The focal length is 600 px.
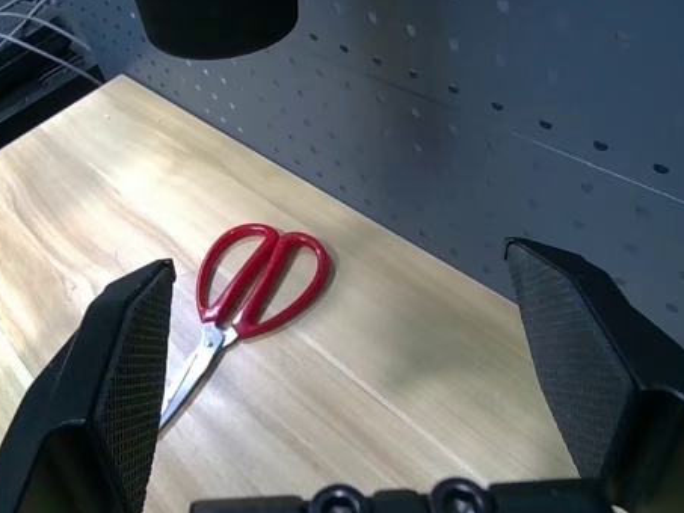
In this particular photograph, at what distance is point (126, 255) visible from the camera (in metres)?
0.42

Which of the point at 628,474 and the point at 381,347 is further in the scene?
the point at 381,347

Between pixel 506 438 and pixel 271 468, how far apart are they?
0.412ft

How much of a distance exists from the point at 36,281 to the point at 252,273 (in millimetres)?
163

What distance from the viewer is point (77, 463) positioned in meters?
0.08

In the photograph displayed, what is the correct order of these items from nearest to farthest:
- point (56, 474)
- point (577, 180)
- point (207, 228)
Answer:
1. point (56, 474)
2. point (577, 180)
3. point (207, 228)

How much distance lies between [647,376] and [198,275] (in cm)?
34.4

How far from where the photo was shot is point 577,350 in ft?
0.33

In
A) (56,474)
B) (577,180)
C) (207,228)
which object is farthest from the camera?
(207,228)

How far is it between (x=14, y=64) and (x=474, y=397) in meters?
0.71

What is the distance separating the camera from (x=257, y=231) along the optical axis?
16.43 inches

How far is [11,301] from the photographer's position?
40.8 centimetres

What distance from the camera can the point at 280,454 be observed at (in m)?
0.32

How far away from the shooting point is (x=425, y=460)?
12.46 inches

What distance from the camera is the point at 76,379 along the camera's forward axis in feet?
0.28

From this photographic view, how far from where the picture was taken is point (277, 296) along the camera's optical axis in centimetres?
38.9

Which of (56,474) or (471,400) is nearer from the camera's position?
(56,474)

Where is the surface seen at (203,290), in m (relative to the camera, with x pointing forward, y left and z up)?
(0.391, 0.092, -0.022)

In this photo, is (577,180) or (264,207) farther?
(264,207)

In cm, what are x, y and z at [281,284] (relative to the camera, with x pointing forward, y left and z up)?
(39.5, 4.0, -1.8)

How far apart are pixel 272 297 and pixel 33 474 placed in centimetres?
31.6

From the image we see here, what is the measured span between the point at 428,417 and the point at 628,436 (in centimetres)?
25.3

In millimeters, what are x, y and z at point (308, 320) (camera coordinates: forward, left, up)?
(376, 21, -40)
